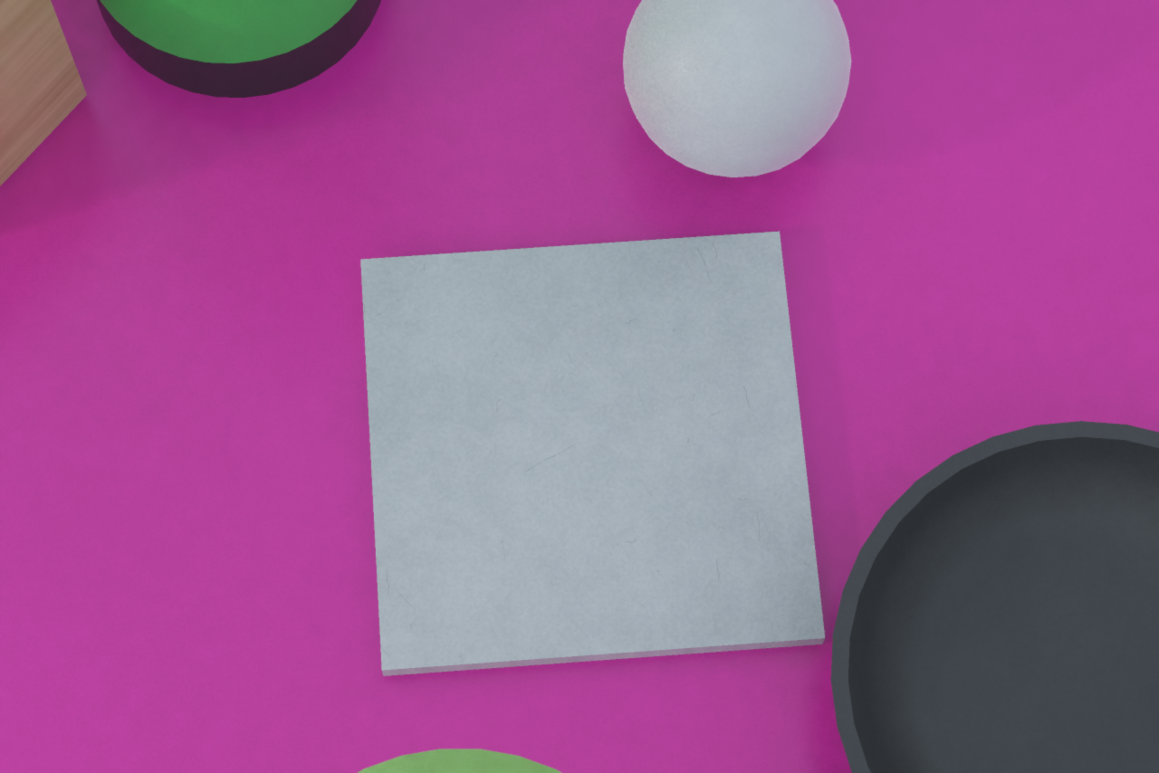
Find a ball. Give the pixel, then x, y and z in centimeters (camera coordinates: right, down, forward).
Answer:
[736, 80], at (2.8, -5.5, 46.1)

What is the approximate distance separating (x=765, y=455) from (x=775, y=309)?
0.096ft

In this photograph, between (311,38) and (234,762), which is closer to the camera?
(234,762)

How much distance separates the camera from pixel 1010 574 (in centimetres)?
46.6

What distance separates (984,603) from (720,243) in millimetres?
84

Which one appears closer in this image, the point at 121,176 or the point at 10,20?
the point at 10,20

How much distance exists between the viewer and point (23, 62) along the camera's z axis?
1.544 feet

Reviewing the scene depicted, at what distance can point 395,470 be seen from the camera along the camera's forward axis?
1.548 ft

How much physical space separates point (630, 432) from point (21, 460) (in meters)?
0.113

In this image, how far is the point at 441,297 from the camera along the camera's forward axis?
1.586 ft

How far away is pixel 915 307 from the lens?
1.603 ft

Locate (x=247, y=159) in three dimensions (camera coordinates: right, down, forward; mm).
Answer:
(-64, -44, 498)

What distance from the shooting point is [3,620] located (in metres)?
0.466

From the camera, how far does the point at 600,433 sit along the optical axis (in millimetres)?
475

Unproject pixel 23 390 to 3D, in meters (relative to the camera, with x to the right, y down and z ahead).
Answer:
(-0.104, 0.001, 0.481)

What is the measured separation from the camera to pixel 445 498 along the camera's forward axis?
18.50 inches

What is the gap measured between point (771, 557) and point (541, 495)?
4.4cm
